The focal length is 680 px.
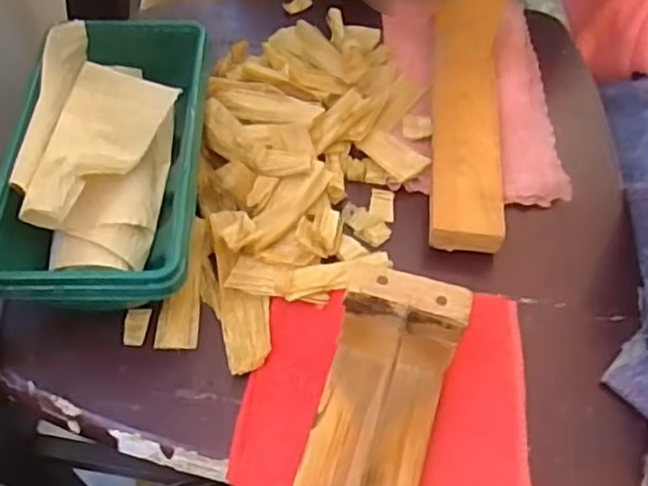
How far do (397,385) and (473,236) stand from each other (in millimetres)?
112

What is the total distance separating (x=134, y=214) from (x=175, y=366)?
98 mm

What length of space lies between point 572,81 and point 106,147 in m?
0.359

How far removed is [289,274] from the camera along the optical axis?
0.408 meters

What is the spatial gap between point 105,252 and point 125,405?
0.289 feet

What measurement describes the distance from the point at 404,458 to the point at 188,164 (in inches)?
8.14

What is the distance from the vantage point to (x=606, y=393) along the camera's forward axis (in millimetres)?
396

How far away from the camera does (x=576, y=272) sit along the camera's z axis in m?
0.451

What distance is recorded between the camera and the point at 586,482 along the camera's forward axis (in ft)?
1.218

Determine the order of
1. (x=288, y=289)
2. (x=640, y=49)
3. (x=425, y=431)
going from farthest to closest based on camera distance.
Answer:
(x=640, y=49), (x=288, y=289), (x=425, y=431)

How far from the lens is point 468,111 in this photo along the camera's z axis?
49.0cm

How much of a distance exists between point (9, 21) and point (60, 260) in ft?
1.032

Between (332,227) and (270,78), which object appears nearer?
(332,227)

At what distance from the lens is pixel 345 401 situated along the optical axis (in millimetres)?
368

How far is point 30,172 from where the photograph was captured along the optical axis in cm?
39.7

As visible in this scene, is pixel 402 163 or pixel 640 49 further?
pixel 640 49

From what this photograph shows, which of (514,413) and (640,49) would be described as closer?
(514,413)

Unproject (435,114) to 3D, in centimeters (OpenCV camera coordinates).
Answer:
(8.0, -9.2, 48.9)

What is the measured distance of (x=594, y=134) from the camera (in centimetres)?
50.9

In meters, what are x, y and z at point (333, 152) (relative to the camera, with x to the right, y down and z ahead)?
(0.007, -0.064, 0.478)

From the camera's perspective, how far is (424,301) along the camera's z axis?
1.084ft

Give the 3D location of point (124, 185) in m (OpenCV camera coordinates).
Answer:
(-0.127, -0.037, 0.429)

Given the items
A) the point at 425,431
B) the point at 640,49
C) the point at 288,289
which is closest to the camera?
the point at 425,431
